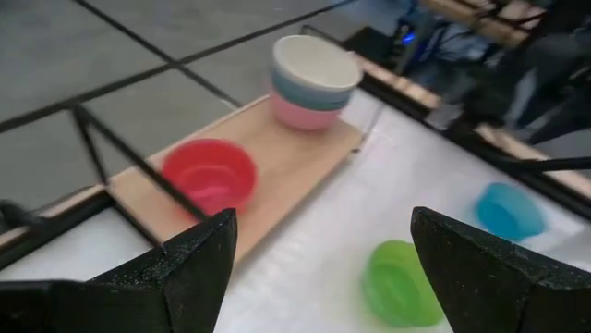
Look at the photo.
L/R offset to the lime green bowl seen at (401, 297) from the tips?
(A) 0.137 metres left
(B) 0.137 metres right

B

Compute the depth of the lime green bowl seen at (401, 297) in camera coordinates.
(A) 0.602 metres
(B) 0.429 metres

B

Project the fingertip-to-pink bowl seen at (307, 119) vector onto the approach axis: how long is it?
(A) 0.738 metres
(B) 0.408 metres

B

